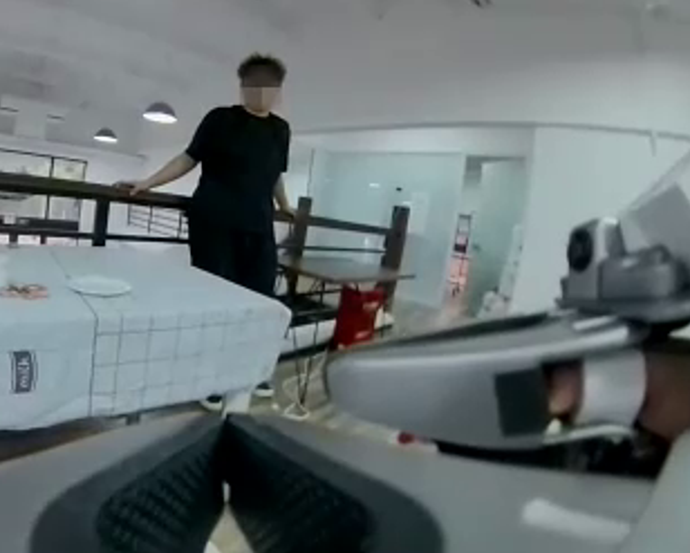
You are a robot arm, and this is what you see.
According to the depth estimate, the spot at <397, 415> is 0.4 feet from the camera.
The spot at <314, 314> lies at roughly 8.7 feet from the camera.
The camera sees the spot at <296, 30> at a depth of 12.4 feet.
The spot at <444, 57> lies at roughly 10.5 feet from the camera.
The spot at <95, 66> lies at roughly 12.1 feet from the camera.
